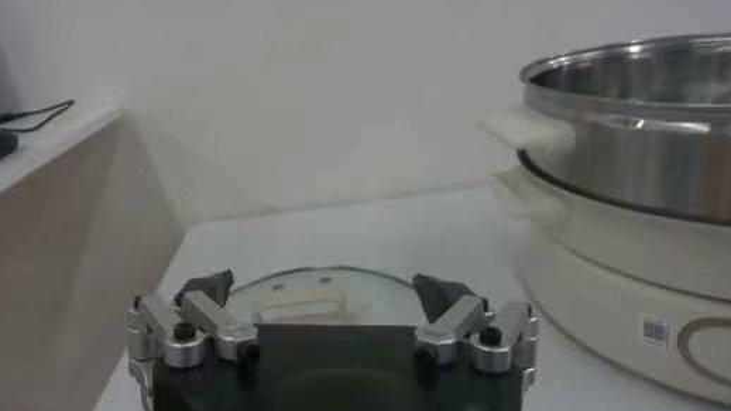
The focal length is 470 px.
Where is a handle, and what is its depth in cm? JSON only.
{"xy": [522, 127], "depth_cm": 35.8}
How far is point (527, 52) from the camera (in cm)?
65.8
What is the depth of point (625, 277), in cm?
33.4
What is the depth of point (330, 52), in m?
0.67
